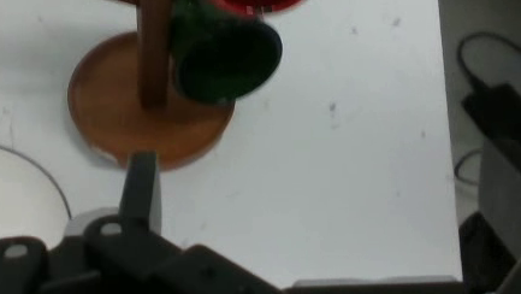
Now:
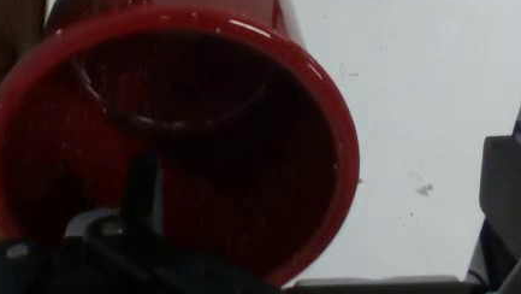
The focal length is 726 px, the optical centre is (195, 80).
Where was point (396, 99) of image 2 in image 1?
out of view
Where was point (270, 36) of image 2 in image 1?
out of view
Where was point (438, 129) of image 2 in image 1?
out of view
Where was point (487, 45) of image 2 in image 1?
out of view
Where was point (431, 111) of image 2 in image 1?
out of view
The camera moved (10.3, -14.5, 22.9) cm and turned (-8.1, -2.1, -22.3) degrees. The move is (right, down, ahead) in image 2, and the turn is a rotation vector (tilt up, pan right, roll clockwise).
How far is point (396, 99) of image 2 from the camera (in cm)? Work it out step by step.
In image 1: out of view, so can't triangulate
Estimated depth ≈ 51.5 cm
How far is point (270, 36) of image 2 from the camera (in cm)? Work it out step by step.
In image 1: out of view, so can't triangulate
Estimated depth ≈ 17.0 cm
